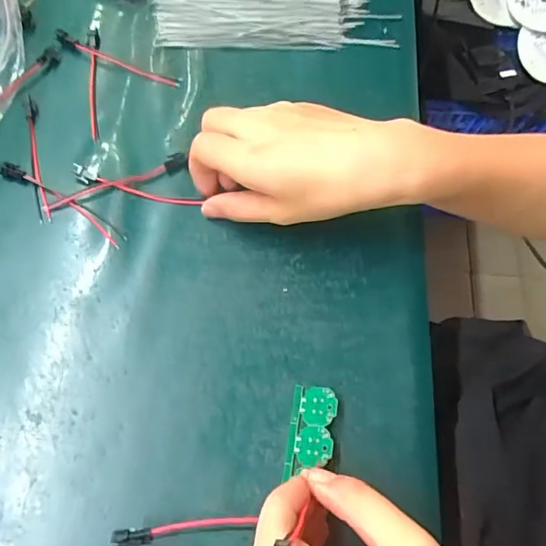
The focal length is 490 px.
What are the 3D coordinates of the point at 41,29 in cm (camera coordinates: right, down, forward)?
(-18.1, -19.1, 37.7)

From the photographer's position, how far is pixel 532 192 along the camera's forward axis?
0.311 m

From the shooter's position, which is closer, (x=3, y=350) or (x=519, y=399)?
(x=3, y=350)

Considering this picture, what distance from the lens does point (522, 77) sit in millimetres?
817

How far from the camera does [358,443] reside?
0.285 m

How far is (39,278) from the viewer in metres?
0.308

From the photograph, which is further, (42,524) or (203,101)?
(203,101)

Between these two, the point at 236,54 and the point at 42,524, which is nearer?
the point at 42,524

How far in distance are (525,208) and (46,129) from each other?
0.330 metres

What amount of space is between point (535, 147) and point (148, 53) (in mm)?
290

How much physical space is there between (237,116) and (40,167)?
5.70 inches

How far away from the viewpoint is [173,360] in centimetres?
29.5

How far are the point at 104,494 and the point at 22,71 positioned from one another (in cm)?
29.6

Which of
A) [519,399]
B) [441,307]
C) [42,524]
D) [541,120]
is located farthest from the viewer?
[441,307]

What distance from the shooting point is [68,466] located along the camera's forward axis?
0.269 meters

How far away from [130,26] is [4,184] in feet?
0.547

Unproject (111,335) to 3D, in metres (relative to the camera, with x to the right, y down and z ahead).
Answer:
(-0.098, 0.038, 0.297)

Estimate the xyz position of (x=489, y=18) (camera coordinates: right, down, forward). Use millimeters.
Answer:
(365, -430, 840)

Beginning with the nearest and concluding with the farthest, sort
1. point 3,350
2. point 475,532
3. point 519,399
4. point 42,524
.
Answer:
point 42,524 < point 3,350 < point 475,532 < point 519,399

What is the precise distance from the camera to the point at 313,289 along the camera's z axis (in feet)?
1.044

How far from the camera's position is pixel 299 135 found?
0.273m

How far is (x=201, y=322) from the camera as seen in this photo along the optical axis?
306mm

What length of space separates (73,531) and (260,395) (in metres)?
0.121
